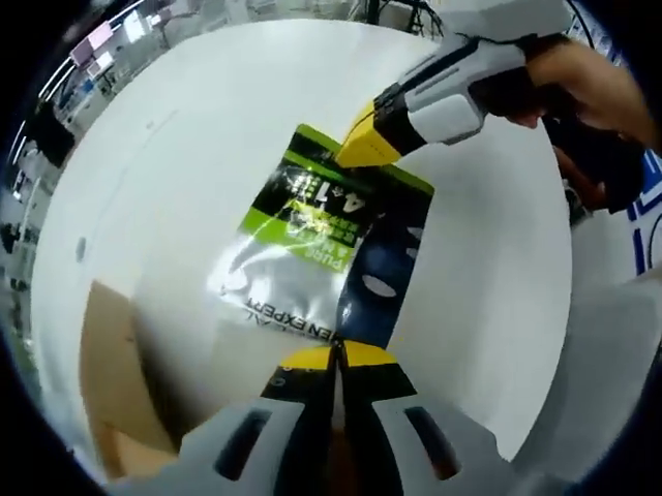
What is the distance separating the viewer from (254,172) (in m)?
0.164

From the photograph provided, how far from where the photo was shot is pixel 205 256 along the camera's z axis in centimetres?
14.2

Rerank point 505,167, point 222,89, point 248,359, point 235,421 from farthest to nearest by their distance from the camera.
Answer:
point 222,89
point 505,167
point 248,359
point 235,421

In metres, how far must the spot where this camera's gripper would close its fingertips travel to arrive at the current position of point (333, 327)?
0.006

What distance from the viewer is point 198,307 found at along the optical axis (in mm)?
131

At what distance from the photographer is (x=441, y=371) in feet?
0.397

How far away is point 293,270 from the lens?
139 millimetres

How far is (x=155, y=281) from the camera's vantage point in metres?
0.134

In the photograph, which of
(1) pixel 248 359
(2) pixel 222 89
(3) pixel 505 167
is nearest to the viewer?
(1) pixel 248 359

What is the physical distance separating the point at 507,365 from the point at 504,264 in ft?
0.284

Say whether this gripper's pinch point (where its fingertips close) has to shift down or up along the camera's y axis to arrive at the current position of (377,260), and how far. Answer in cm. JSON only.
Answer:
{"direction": "up", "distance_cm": 4.1}

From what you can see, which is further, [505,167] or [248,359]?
[505,167]

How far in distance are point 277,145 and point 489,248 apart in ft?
0.657

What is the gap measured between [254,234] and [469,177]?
0.616ft

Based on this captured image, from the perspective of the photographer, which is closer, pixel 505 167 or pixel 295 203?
pixel 295 203

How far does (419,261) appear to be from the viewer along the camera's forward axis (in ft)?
0.472

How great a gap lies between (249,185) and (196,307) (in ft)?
0.339

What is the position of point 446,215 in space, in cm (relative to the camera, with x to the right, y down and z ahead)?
(8.3, -2.4, 15.5)

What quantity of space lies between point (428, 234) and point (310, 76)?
0.764ft

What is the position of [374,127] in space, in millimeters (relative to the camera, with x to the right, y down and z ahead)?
(19, -62, 101)

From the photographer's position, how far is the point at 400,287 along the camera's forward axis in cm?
13.7

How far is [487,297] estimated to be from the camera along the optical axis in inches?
5.38

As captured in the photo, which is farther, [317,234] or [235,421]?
[317,234]

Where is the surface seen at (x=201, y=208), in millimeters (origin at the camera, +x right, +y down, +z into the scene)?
(-115, -32, 154)

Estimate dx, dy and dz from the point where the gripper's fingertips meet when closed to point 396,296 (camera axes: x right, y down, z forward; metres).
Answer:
(0.040, -0.018, 0.012)

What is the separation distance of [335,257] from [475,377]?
0.140m

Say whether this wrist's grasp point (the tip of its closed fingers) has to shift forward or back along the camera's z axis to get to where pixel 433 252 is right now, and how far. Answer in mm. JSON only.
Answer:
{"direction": "forward", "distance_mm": 22}
